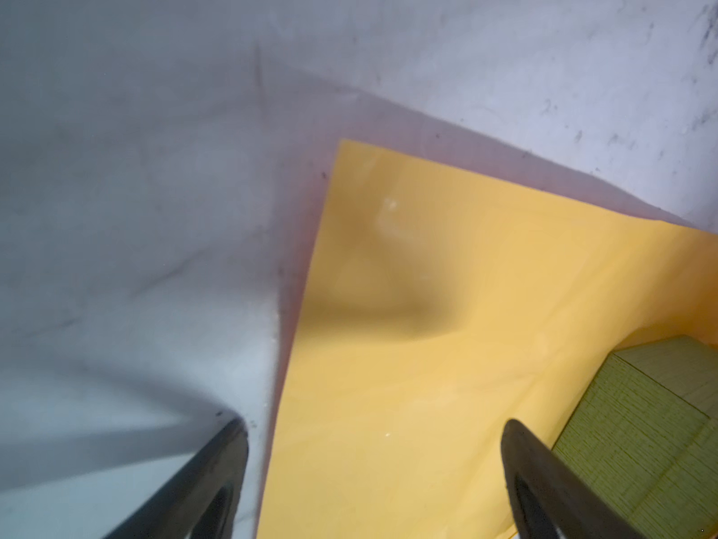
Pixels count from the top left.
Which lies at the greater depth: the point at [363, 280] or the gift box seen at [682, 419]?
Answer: The gift box seen at [682, 419].
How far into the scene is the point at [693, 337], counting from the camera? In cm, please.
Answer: 24.3 centimetres.
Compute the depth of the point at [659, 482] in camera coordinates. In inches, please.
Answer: 6.4 inches.
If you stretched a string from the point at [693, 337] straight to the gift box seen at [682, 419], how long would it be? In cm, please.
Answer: 14.5 centimetres.
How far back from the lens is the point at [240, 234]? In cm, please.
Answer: 7.2 centimetres.
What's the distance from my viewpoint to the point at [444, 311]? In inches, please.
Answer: 4.2 inches.
